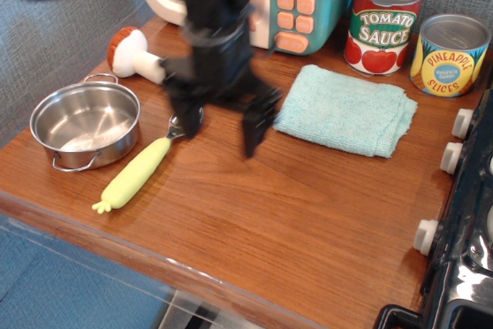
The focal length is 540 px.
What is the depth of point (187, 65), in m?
0.407
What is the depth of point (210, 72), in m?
0.381
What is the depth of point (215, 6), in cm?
33.7
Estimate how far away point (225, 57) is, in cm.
36.8
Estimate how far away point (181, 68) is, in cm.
40.5
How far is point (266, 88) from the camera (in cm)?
38.7
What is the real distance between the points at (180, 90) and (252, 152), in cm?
7.4
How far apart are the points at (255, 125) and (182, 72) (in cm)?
6.8
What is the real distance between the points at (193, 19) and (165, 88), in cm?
7.7
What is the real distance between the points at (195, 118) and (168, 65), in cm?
5.7
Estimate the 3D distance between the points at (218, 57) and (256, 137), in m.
0.071
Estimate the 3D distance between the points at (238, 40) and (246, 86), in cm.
3.3
